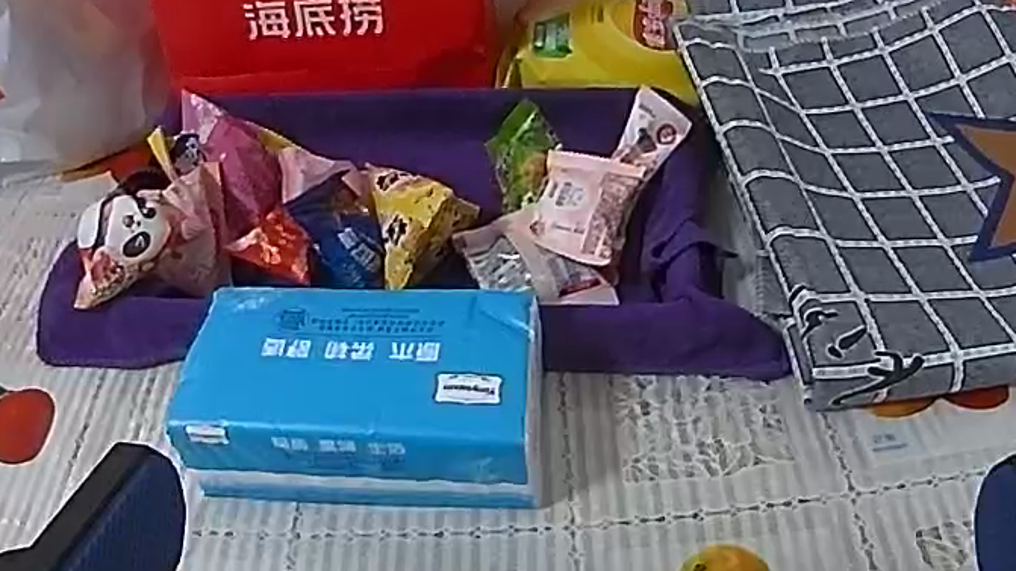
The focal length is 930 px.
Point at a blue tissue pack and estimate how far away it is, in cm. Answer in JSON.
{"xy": [305, 397], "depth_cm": 36.5}
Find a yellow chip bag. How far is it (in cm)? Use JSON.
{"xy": [423, 212], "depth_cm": 48.1}
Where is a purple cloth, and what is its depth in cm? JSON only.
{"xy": [676, 321], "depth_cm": 43.7}
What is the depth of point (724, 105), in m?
0.537
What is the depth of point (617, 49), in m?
0.630
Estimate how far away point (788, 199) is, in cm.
47.9
